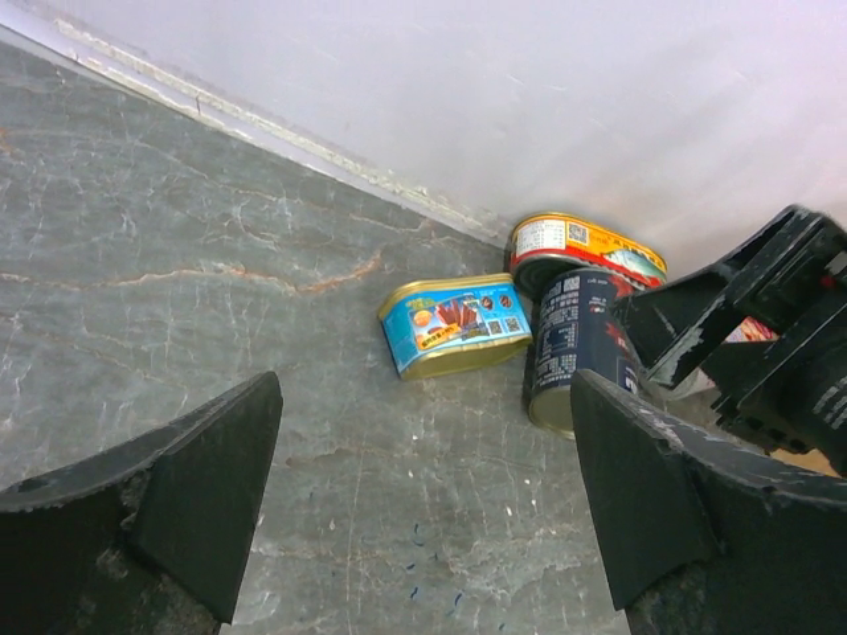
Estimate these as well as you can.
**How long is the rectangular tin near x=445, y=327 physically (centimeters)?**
9.7

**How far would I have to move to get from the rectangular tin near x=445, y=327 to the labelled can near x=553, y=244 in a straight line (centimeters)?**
12.7

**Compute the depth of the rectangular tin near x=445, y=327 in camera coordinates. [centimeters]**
32.8

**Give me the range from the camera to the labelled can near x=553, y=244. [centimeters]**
39.8

